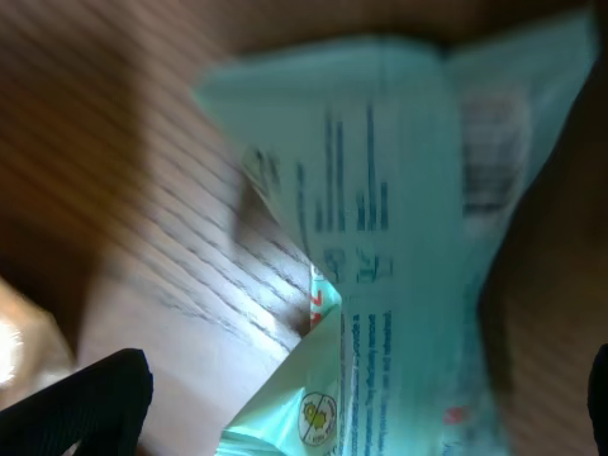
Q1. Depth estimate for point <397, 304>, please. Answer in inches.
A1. 3.1 in from the camera.

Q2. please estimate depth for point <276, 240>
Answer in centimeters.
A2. The depth is 13.0 cm.

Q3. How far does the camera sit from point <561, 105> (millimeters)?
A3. Close to 80 mm.

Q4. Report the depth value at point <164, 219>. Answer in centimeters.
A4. That's 13.4 cm.

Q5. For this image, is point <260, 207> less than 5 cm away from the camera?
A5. no

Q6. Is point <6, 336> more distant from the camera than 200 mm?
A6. no

